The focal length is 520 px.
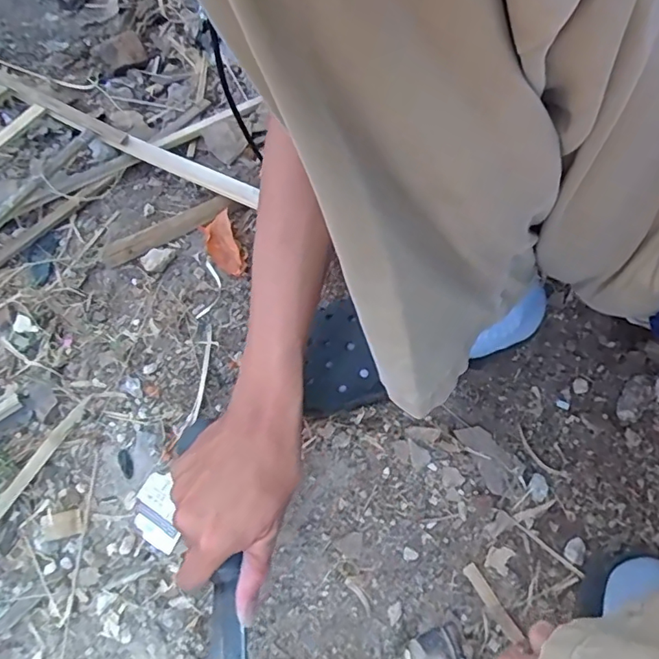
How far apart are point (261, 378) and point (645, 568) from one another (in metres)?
0.356

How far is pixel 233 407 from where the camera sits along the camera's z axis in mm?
416

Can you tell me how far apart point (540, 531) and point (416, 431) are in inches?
5.67

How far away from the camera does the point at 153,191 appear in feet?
2.141

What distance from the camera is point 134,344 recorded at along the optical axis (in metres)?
0.544

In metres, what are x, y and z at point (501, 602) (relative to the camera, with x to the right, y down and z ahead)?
(0.148, 0.235, 0.462)

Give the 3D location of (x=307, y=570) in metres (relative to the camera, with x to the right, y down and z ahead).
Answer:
(-0.020, 0.212, 0.471)

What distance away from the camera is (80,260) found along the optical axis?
1.970 ft

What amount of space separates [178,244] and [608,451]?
517 mm

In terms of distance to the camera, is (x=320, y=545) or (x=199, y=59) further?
(x=199, y=59)

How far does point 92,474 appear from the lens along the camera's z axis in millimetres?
499

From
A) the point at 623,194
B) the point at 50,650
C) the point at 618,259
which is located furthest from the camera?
the point at 50,650

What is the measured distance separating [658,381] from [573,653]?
33.6 centimetres

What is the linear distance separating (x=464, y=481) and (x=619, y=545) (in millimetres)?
151

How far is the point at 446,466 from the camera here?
0.498 metres

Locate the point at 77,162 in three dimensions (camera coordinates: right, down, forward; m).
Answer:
(-0.325, -0.215, 0.656)

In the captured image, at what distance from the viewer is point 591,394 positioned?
0.543m

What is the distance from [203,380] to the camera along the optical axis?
540 millimetres

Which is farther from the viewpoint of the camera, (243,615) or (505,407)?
(505,407)

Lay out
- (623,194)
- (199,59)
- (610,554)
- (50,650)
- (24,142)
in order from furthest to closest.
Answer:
(199,59) → (24,142) → (610,554) → (50,650) → (623,194)

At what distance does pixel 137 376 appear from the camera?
1.774 ft

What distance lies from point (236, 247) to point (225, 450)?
0.270 m

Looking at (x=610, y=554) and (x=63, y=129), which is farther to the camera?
(x=63, y=129)
